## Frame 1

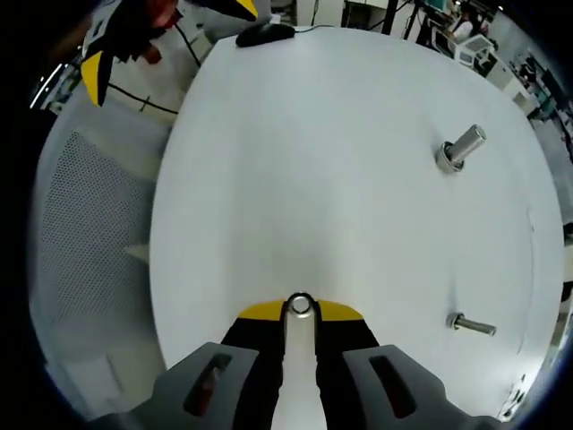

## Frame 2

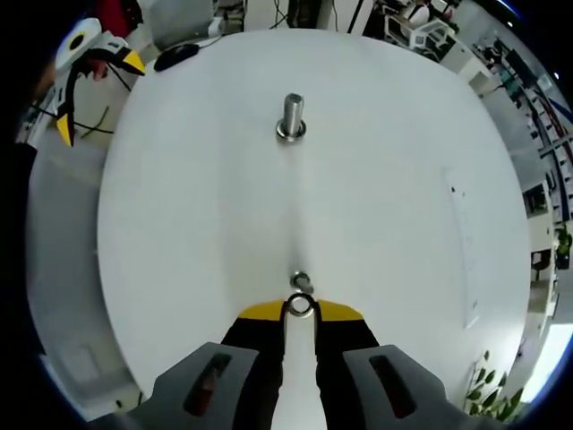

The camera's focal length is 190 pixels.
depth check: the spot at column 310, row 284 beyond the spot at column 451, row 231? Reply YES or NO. NO
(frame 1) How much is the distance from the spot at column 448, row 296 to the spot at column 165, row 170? roughly 12.6 inches
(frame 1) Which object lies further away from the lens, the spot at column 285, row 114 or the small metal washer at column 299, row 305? the spot at column 285, row 114
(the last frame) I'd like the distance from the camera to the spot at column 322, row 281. roughly 7.6 inches
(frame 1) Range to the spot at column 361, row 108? roughly 6.9 inches
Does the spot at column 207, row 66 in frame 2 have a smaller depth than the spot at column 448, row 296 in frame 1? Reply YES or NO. NO
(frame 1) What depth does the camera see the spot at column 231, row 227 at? roughly 6.0 inches
